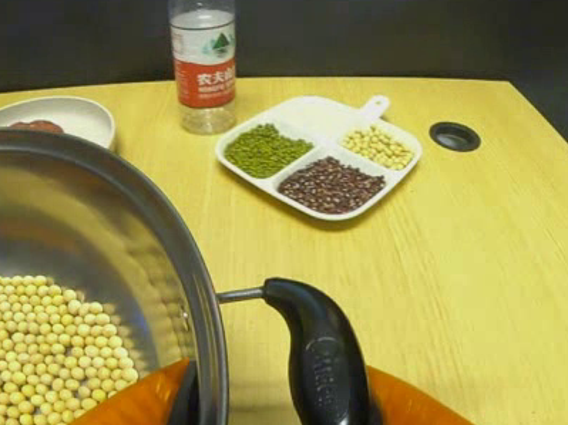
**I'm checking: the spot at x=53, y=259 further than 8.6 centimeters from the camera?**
yes

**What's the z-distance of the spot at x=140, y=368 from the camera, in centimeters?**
Its depth is about 17.7 centimeters.

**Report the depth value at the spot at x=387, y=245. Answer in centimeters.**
The spot at x=387, y=245 sits about 34.2 centimeters away.

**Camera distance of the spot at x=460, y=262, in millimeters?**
Close to 328 millimeters.

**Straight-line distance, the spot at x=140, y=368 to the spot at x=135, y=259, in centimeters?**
I get 5.4 centimeters.

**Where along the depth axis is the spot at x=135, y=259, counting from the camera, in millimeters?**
Roughly 183 millimeters from the viewpoint.

